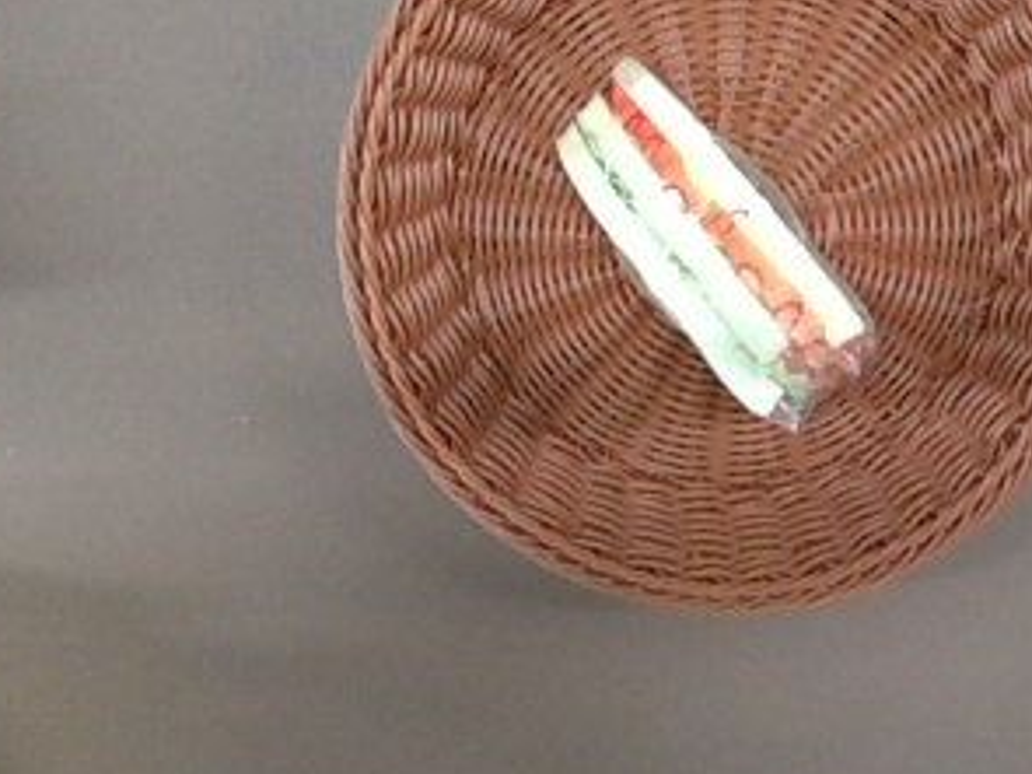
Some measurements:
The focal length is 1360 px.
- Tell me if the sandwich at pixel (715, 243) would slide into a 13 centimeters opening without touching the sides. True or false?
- true
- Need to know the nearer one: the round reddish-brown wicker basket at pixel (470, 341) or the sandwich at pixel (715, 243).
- That would be the sandwich.
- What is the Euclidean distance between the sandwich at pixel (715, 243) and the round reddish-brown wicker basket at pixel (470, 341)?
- I'd say 0.133 meters.
